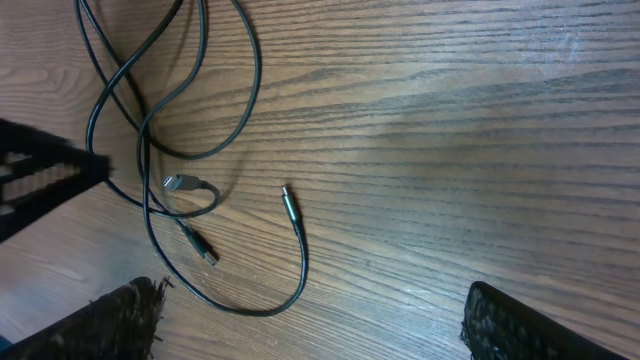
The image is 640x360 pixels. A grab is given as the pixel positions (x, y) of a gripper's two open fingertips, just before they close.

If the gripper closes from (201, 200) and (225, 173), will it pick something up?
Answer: No

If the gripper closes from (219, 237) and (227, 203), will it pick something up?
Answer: No

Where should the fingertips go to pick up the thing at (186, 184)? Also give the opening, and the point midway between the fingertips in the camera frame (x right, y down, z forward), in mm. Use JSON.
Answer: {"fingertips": [[187, 163], [206, 195]], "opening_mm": 33, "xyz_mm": [-106, 1, 288]}

